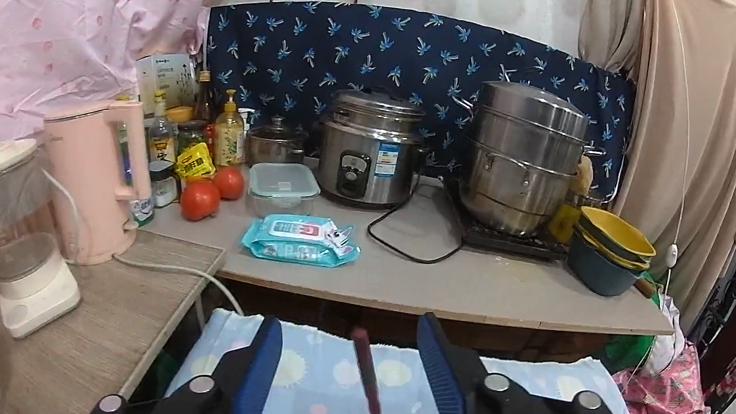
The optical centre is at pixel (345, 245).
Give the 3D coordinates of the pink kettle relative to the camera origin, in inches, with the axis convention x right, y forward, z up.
(-14.5, 14.6, 3.3)
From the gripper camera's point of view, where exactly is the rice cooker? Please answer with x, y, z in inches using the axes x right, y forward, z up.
(2.0, 27.6, 6.8)
